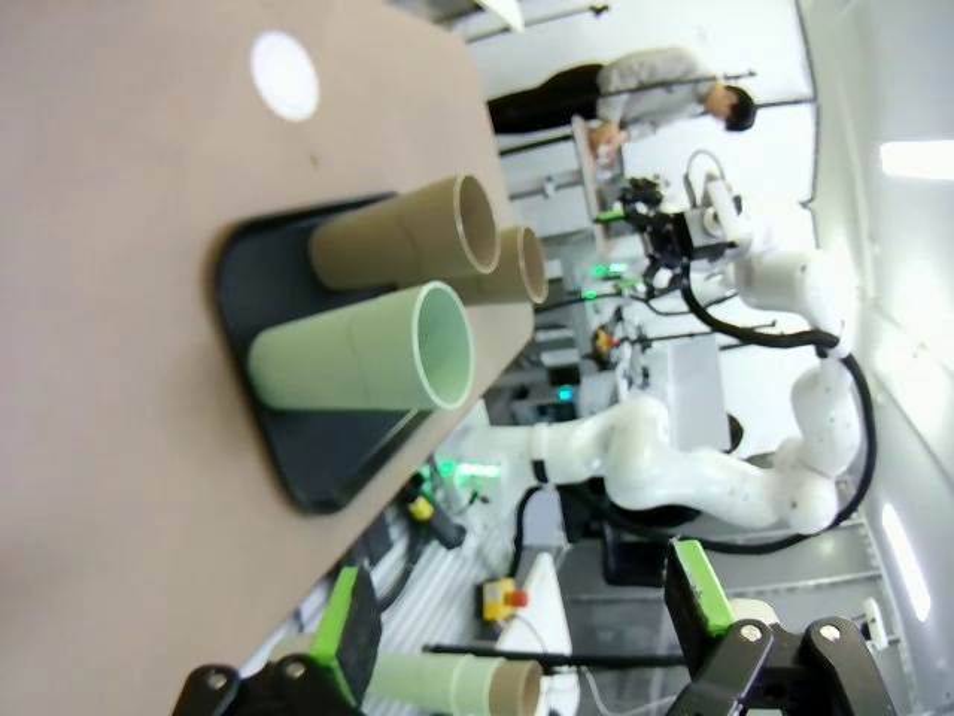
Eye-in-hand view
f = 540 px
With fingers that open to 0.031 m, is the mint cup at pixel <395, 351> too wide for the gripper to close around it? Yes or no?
Yes
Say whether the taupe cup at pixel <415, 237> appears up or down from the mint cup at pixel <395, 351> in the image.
Up
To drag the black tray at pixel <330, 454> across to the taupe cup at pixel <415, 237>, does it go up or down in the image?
Up
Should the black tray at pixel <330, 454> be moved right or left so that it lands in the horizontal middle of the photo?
Right
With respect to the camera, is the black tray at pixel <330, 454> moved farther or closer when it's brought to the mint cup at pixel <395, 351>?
Closer
